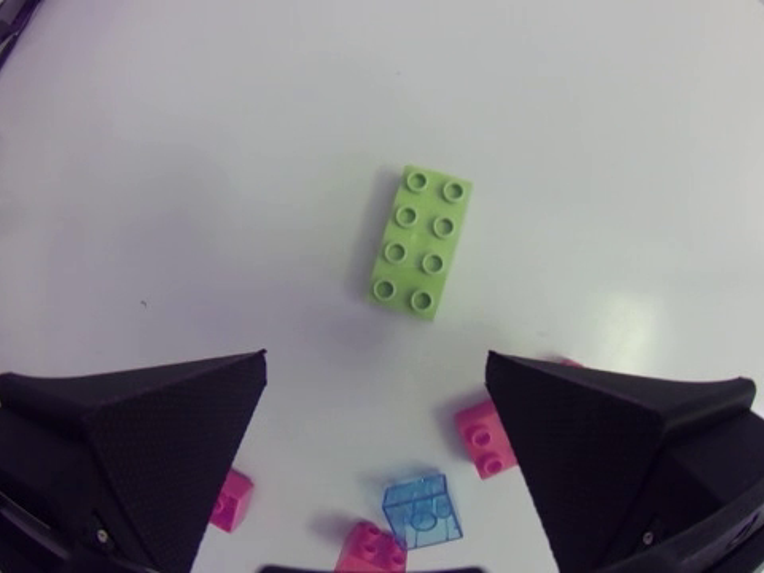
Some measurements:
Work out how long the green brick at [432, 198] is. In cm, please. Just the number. 6.1
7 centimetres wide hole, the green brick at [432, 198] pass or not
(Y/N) Y
